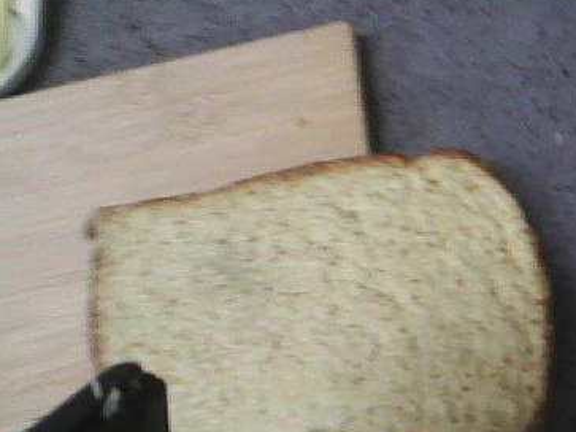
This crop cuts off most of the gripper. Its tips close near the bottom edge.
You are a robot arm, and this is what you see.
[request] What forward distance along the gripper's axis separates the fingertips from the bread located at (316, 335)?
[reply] About 12.3 cm, forward only.
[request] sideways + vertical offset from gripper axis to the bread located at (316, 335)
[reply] Go 3.1 cm to the left and 5.9 cm down.
